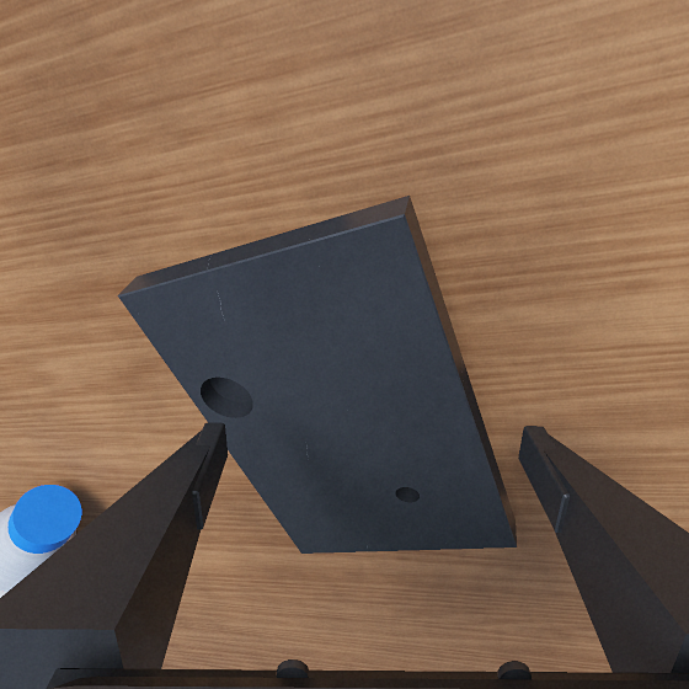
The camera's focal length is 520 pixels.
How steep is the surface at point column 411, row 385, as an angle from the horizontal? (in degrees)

0 deg

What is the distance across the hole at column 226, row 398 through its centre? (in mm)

20 millimeters

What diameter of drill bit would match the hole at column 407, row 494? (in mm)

10 millimeters

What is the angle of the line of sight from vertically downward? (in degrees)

40 deg

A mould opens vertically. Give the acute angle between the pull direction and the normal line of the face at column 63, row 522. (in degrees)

90 deg

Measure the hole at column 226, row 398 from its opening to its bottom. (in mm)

8 millimeters

